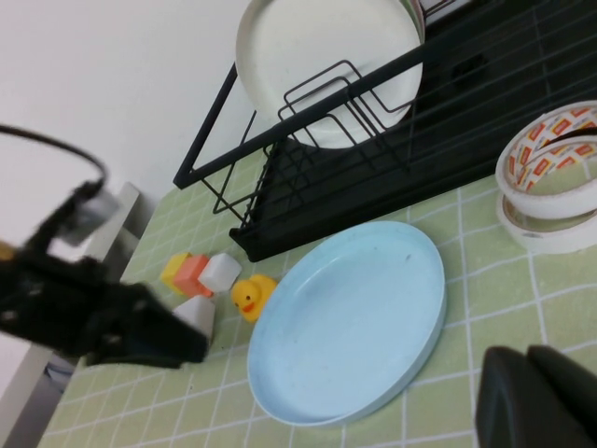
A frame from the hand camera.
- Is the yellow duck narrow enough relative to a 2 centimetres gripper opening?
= nope
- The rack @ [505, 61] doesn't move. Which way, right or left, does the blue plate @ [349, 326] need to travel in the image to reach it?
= right
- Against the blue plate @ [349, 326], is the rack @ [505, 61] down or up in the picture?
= up
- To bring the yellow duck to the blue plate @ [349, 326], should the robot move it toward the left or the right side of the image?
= right
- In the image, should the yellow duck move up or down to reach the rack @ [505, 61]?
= up
